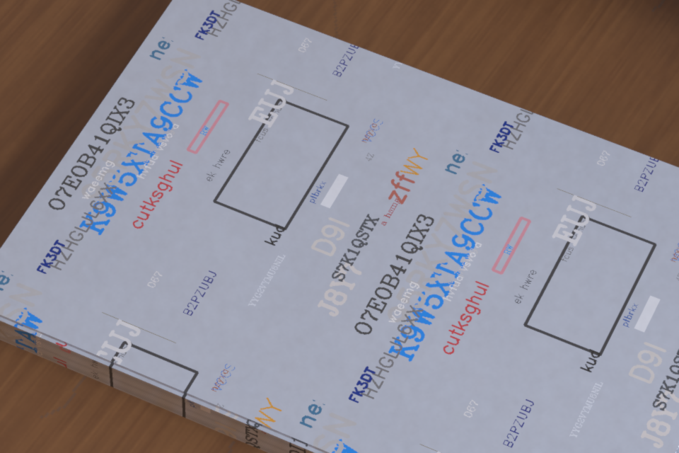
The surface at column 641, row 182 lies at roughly sixty-eight centimetres from the camera.
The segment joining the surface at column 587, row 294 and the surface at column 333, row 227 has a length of seven centimetres.
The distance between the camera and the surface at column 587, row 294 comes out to sixty-five centimetres.
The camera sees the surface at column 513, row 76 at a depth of seventy-one centimetres.
